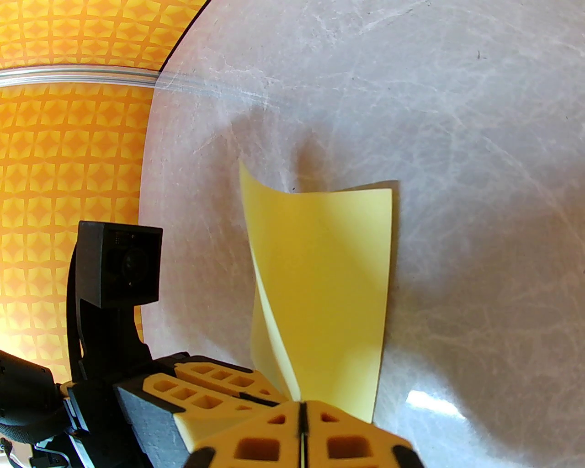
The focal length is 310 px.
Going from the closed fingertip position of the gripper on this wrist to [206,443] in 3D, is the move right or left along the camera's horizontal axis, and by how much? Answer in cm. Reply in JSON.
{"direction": "left", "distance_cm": 2.5}

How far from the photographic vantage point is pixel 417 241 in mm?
102

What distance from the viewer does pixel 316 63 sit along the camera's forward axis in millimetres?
140

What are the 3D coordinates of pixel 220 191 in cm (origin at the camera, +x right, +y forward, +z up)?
(-6.0, 23.0, 4.6)

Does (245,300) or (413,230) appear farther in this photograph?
(245,300)

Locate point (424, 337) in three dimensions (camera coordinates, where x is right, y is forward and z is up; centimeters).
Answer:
(4.5, 9.9, -3.0)

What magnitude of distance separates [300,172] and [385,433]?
0.124m

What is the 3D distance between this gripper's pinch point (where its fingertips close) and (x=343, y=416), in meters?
0.017

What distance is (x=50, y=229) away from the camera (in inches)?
18.92

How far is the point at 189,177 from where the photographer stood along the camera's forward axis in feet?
0.954

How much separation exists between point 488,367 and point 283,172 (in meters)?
0.136

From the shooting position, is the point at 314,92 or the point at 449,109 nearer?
the point at 449,109

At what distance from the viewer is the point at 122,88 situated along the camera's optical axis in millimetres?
541

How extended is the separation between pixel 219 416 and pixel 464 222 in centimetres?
10.4

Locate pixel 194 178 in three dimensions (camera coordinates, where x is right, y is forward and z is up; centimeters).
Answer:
(-9.9, 27.7, 6.9)

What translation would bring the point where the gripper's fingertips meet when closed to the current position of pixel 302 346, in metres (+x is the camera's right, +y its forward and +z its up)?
(0.000, 0.047, 0.005)

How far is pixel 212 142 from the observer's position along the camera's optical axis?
0.805 feet

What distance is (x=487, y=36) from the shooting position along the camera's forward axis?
0.226 feet

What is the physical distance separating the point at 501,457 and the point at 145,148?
0.658 meters

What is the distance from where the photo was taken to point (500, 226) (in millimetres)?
77

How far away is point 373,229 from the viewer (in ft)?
0.385

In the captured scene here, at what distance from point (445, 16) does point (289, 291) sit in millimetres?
142

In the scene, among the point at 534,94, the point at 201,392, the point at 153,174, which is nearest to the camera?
the point at 534,94

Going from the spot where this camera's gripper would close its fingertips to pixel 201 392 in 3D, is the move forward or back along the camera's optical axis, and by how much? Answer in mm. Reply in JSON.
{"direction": "forward", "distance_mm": 19}

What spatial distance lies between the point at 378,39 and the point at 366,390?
154mm

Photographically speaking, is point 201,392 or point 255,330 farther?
point 255,330

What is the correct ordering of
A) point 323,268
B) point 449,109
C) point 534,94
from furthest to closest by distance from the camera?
point 323,268 → point 449,109 → point 534,94
